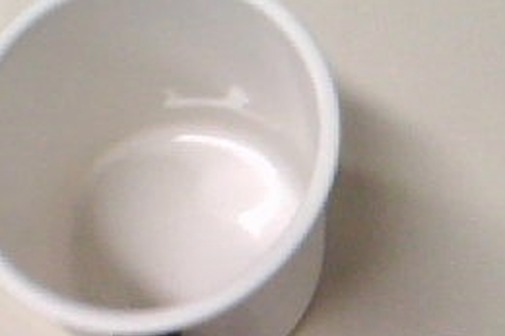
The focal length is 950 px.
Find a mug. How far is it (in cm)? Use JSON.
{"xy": [146, 133], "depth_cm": 31.9}
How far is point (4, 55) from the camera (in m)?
0.251
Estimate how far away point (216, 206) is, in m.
0.308
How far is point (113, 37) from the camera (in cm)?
27.0
